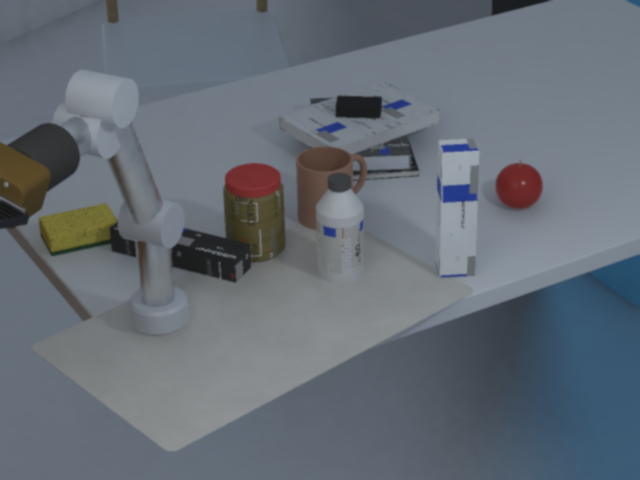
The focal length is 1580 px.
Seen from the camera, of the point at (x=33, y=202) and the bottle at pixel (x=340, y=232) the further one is the bottle at pixel (x=340, y=232).
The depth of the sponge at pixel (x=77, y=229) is 2.17 m.
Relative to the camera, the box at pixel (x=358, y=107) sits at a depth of 2.38 m.
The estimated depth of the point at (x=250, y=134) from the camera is 2.48 m.
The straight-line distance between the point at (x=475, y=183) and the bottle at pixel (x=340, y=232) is 0.19 m.
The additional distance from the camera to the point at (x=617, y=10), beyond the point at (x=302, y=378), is 0.98 m.
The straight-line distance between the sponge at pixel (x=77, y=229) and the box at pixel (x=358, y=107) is 0.48 m.
